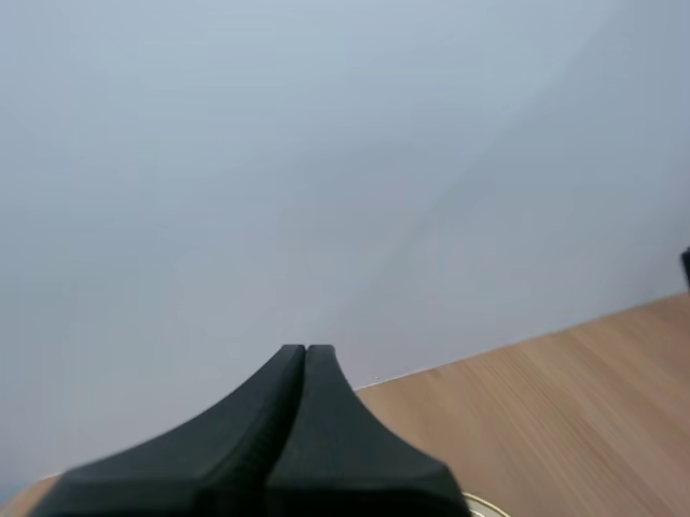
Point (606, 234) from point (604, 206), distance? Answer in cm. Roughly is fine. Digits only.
4
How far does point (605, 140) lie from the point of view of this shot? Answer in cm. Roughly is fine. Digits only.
49
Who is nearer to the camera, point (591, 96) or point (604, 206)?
point (591, 96)
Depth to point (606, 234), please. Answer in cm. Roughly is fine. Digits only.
56
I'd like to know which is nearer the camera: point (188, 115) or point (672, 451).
point (188, 115)
